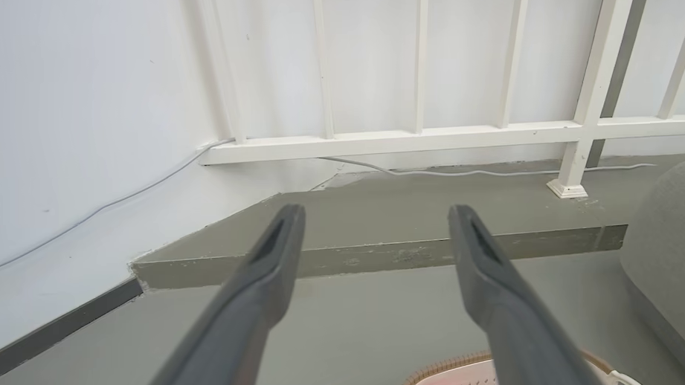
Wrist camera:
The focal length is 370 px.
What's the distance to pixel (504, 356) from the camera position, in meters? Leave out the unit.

0.073

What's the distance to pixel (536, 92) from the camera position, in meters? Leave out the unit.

0.984

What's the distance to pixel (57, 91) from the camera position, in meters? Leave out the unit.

0.568

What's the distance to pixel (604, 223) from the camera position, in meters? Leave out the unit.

0.751

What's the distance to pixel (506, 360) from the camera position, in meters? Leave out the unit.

0.072

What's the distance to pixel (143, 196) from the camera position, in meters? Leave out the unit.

0.712

